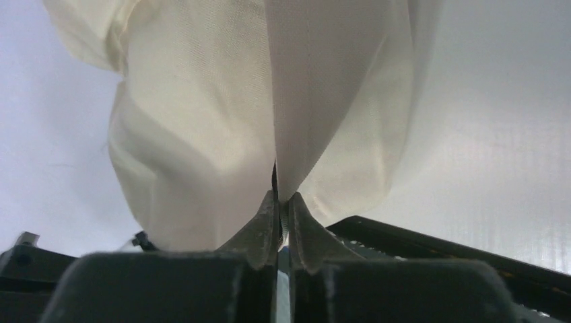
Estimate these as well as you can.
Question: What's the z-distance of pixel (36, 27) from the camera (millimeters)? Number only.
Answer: 608

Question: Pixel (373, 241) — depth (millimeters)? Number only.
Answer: 277

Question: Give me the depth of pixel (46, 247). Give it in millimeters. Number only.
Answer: 658

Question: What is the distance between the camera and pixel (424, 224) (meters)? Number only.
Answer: 0.223

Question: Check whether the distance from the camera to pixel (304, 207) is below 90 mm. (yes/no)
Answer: no

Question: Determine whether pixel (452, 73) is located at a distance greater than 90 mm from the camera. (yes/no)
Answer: yes

